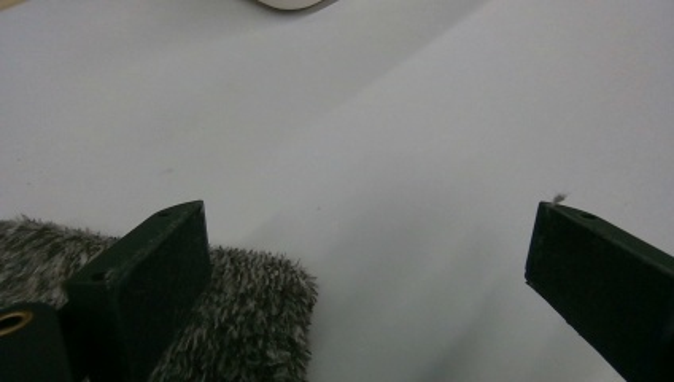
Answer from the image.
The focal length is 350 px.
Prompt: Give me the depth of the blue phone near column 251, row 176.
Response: No blue phone in view, so I can't say.

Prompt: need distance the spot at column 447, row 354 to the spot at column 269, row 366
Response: Around 6.4 cm

